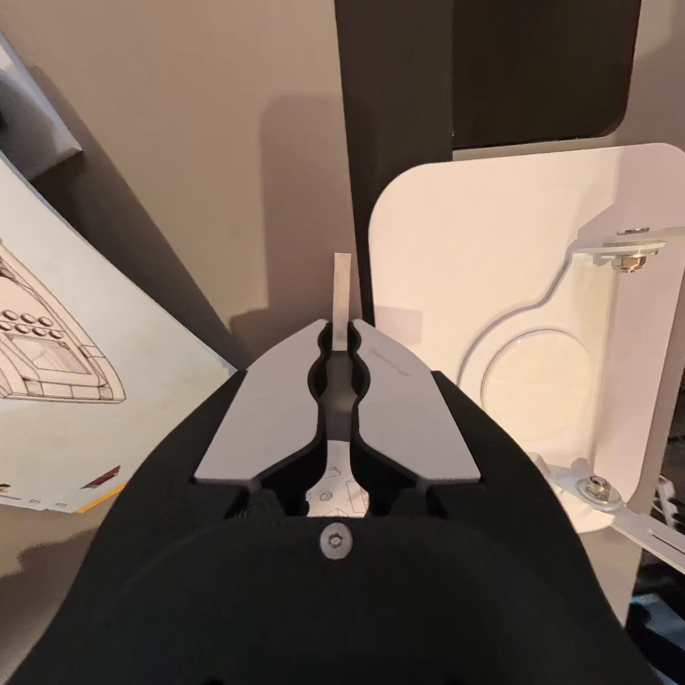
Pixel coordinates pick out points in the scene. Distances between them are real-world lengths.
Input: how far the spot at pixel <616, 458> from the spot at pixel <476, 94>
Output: roughly 22.1 centimeters
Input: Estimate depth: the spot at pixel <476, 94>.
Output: roughly 12.6 centimeters
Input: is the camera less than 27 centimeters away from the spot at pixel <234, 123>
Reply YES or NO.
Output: YES
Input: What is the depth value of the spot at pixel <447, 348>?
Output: roughly 15.2 centimeters
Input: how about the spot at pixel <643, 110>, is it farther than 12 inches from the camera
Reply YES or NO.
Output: NO
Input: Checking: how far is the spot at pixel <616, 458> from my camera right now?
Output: roughly 18.1 centimeters
